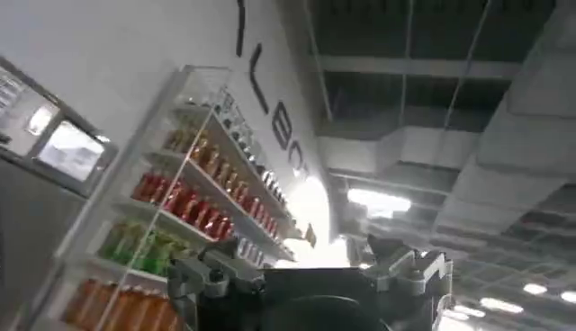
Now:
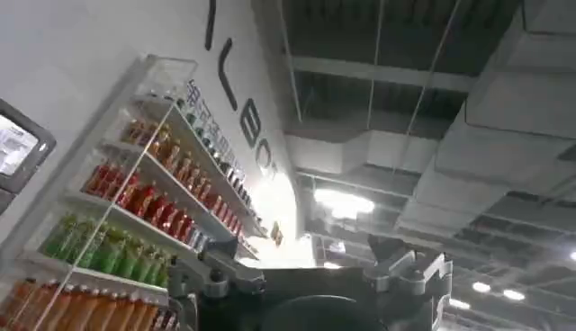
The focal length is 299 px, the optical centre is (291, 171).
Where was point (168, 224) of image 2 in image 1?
[210, 227]
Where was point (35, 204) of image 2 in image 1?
[92, 211]
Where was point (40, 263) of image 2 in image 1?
[99, 265]
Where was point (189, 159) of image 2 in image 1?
[227, 164]
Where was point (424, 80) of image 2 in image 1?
[460, 71]
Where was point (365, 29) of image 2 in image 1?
[394, 23]
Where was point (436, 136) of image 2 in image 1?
[475, 128]
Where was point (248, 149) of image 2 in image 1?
[281, 152]
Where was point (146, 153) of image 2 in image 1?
[188, 159]
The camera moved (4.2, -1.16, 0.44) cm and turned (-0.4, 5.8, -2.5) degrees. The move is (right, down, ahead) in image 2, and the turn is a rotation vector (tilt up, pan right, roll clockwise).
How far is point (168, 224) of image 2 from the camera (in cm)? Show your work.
Match in image 1: (210, 227)
Lens distortion: small
Corrected for the turn = (210, 227) rotated by (0.4, -5.8, 2.5) degrees = (174, 222)
Shift in x = 174 - 168 = 6 px, too small to triangulate
Depth by eye ≈ 207.6 cm
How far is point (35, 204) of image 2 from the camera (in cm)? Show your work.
Match in image 1: (92, 211)
Lens distortion: small
Corrected for the turn = (92, 211) rotated by (0.4, -5.8, 2.5) degrees = (44, 202)
Shift in x = 44 - 35 = 9 px, too small to triangulate
Depth by eye ≈ 141.3 cm
